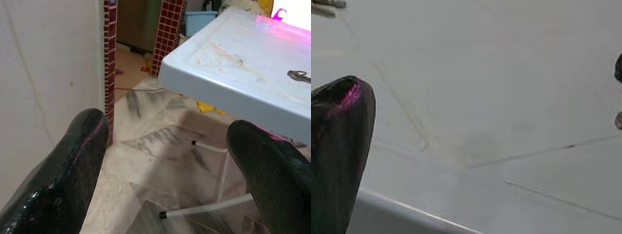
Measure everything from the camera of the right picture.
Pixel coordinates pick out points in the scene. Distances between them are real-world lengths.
est. distance the spot at pixel 415,67 to the spot at pixel 519,56:
7 centimeters.
camera depth of the spot at pixel 445,48:
30 centimeters.
the spot at pixel 518,17 range from camera:
35 centimeters.
